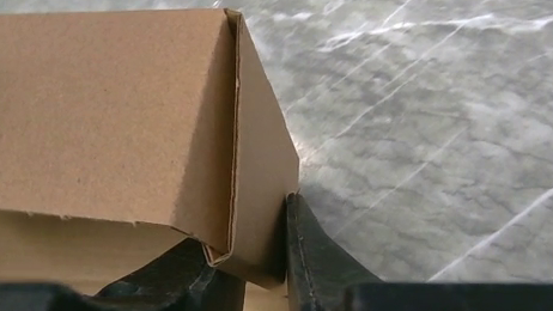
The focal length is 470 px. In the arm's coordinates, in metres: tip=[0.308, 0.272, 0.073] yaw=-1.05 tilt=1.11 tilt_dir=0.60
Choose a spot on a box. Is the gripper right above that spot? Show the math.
Box: pixel (76, 142)
Going straight down, the gripper lands at: (266, 205)
Error right in the image ~ -0.021 m
Error up in the image ~ 0.004 m
Image right, in the arm's axes = (cos(yaw), sin(yaw)) = (cos(-1.05), sin(-1.05)) = (0.498, -0.867)
Image up, in the arm's axes = (-sin(yaw), cos(yaw)) = (0.867, 0.498)
Move = error right * image right + error up * image up = -0.021 * (0.498, -0.867) + 0.004 * (0.867, 0.498) = (-0.007, 0.020) m
New position = tip + move = (0.308, 0.272) + (-0.007, 0.020) = (0.301, 0.292) m
Distance to move = sqrt((-0.007)**2 + 0.020**2) = 0.021 m
Lined up (within 0.02 m)? 0.021 >= 0.02, so no
